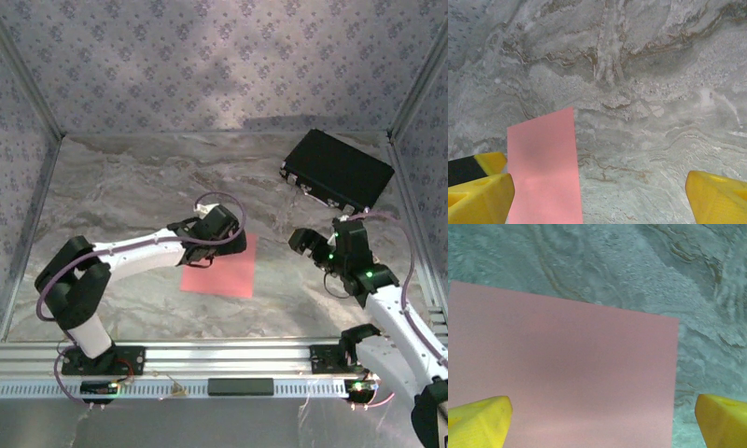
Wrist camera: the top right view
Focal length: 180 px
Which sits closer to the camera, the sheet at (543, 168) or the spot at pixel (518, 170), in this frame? the sheet at (543, 168)
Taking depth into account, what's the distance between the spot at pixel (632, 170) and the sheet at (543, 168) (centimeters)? approx. 16.0 cm
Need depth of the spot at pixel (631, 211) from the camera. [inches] approx. 7.8 in
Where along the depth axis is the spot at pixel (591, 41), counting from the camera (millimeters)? approx. 257 mm
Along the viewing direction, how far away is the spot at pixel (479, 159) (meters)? approx. 0.187 m
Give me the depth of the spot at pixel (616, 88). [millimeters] approx. 225 mm
